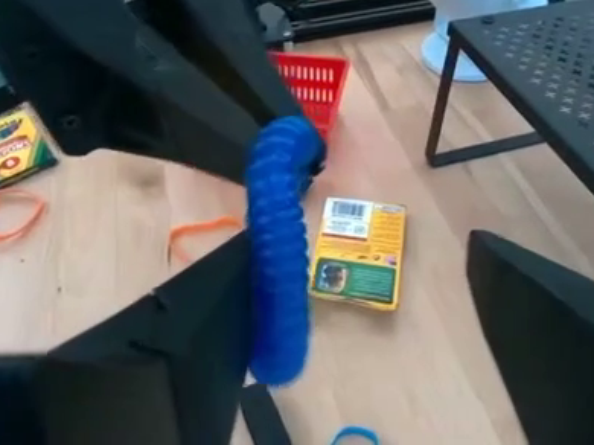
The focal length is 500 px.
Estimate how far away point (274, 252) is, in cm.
9.5
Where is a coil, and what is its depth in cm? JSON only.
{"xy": [279, 247], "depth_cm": 9.5}
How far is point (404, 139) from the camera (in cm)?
51.3
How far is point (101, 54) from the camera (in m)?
0.115
